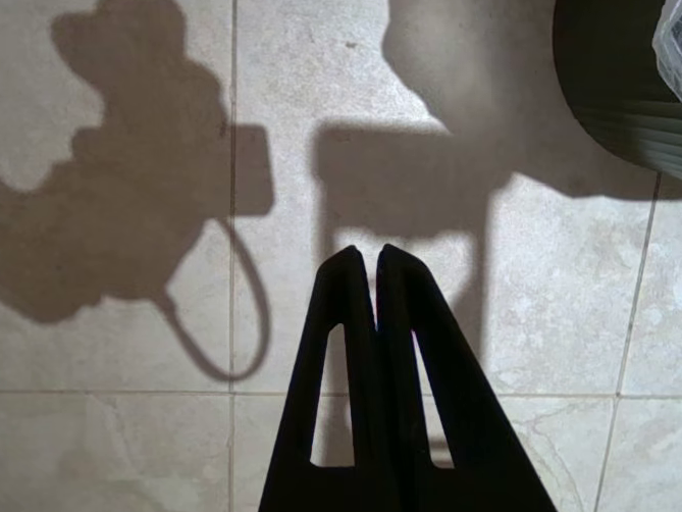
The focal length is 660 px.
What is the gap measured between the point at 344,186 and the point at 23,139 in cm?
21.8

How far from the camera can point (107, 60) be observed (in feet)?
1.413

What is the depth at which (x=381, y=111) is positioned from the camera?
0.460 metres

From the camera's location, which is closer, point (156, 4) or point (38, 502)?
point (156, 4)

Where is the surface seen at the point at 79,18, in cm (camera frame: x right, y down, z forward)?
(-17.0, -15.2, 42.3)

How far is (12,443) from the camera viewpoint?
1.579ft

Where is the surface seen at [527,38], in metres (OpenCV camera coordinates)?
(0.124, -0.147, 0.462)

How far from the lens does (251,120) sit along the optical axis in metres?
0.451

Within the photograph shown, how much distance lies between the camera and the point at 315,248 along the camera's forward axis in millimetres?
476

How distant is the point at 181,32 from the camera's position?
17.05 inches

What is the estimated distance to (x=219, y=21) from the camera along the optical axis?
43.5 centimetres

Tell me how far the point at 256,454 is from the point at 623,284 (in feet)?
1.019

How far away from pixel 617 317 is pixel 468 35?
23.9cm

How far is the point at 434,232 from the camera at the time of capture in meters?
0.483

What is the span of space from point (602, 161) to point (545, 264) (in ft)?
0.271

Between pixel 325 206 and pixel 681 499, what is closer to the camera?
pixel 325 206

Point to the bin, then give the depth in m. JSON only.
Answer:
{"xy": [607, 77], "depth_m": 0.393}
